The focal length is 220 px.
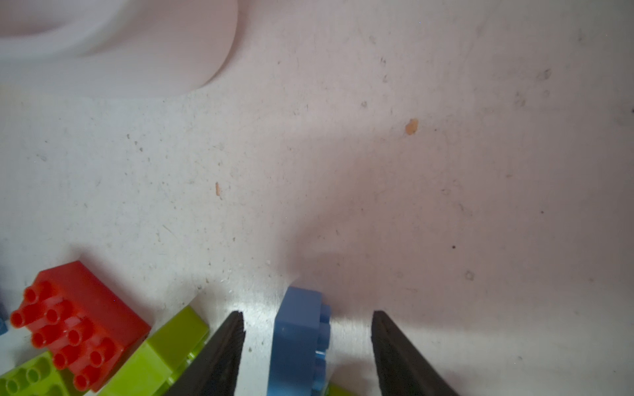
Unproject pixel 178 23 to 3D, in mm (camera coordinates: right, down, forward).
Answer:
(-44, -56, 77)

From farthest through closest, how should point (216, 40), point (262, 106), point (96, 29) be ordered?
point (262, 106)
point (216, 40)
point (96, 29)

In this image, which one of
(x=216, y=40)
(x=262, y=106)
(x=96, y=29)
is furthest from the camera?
(x=262, y=106)

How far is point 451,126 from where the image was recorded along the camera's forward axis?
0.112 meters

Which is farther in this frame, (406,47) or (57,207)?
(57,207)

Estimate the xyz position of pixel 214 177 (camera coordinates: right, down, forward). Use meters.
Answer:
(-0.052, -0.011, 0.127)

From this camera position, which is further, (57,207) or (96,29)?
(57,207)

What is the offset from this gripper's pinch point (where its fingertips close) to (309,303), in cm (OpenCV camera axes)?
(0.4, -0.2, 1.3)

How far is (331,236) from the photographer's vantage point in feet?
0.397

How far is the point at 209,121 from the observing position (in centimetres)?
12.6

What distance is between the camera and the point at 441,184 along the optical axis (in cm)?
11.3

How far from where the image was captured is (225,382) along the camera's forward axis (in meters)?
0.077

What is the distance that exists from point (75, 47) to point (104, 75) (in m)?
0.020

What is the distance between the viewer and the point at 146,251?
0.441 feet

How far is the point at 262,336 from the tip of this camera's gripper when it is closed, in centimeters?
4.8

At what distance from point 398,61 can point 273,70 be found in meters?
0.065

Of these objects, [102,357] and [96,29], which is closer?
[96,29]

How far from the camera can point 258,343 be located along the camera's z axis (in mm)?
129

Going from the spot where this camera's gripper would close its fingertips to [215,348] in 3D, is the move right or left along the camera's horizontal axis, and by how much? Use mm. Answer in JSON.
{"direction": "left", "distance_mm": 28}

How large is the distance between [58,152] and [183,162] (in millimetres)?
84

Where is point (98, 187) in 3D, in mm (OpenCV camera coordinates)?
(-126, -6, 136)

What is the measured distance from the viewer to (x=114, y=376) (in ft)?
0.348

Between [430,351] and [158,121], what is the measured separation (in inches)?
7.58

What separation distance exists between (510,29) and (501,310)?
0.130m

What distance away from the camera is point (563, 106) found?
106mm

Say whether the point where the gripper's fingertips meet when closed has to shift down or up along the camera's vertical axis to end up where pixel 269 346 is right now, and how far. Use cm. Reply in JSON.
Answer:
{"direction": "down", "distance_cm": 3.0}

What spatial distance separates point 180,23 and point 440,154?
12.3 centimetres
